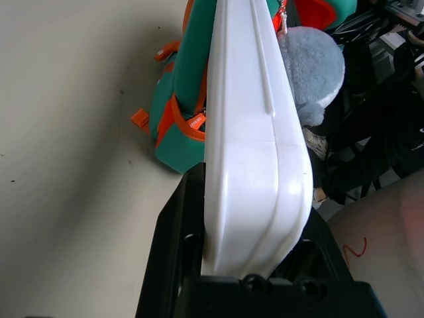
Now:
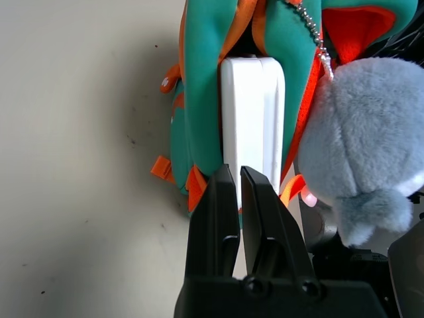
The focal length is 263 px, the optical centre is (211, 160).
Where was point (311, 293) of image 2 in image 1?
on the gripper
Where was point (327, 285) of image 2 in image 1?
on the gripper
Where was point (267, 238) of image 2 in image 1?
on the gripper
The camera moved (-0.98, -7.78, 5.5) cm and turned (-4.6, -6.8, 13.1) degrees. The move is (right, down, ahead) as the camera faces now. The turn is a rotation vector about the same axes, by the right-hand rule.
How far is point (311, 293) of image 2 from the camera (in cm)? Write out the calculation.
In image 1: it moves with the camera, so can't triangulate
Estimated depth ≈ 6.1 cm
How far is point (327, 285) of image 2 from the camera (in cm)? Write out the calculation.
In image 1: it moves with the camera, so can't triangulate
Estimated depth ≈ 6.2 cm
